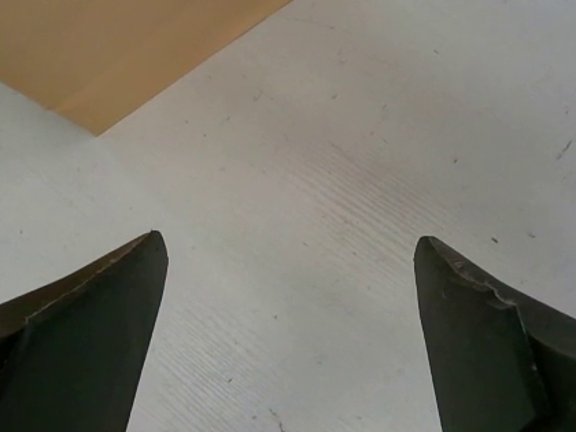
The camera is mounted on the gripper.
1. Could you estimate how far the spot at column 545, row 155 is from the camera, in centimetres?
31.2 centimetres
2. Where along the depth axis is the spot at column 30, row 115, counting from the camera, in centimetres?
33.6 centimetres
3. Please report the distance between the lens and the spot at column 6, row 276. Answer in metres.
0.328 metres
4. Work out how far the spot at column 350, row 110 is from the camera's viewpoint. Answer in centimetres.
32.2 centimetres
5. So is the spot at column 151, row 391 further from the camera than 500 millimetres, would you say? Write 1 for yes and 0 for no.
0
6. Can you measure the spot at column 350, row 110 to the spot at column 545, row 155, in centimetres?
11.9 centimetres
